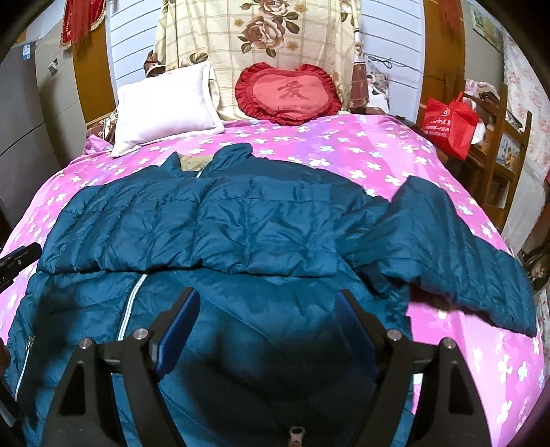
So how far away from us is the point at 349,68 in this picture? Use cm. 60.8
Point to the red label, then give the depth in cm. no red label in view
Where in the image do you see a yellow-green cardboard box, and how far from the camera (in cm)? no yellow-green cardboard box in view
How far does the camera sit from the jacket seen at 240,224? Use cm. 23.6
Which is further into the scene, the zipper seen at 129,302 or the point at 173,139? point at 173,139
